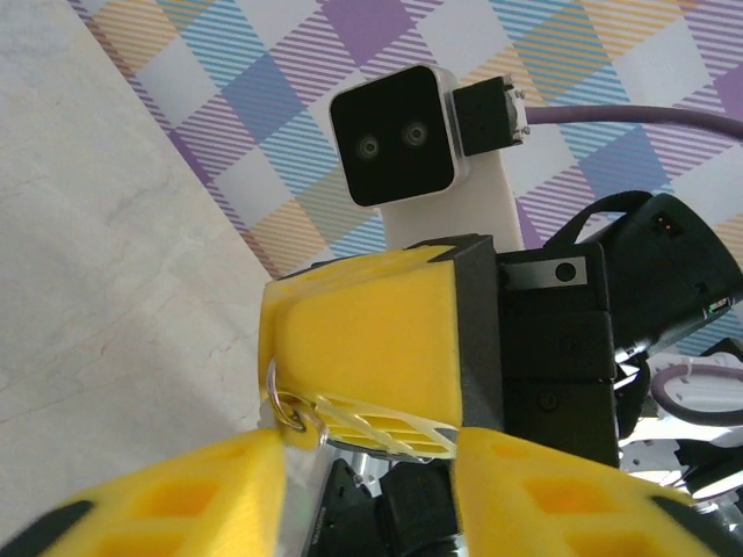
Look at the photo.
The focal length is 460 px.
lens-to-padlock at (362, 348) distance (mm):
84
lens-to-key at (293, 409) distance (mm):
85
the key at (293, 409) left or right of hand:
left
vertical error from the gripper's centerline to the padlock at (362, 348), wrist view (mm):
up: 24
